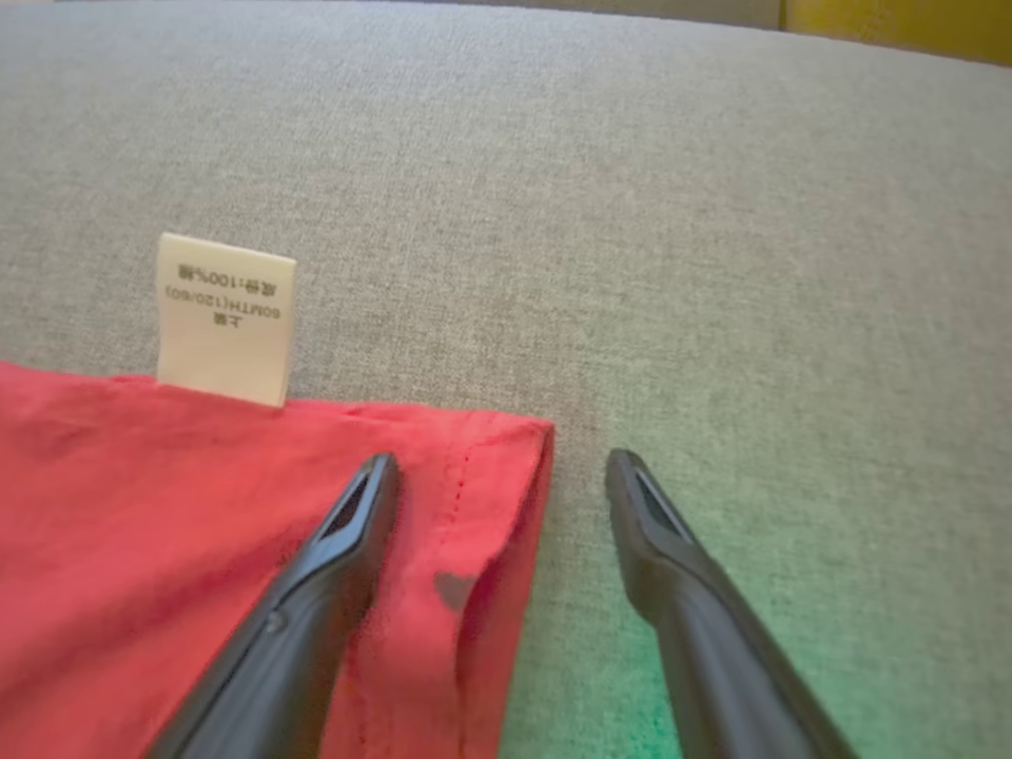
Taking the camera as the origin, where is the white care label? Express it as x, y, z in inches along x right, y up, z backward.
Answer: (-2.2, 1.1, -4.2)
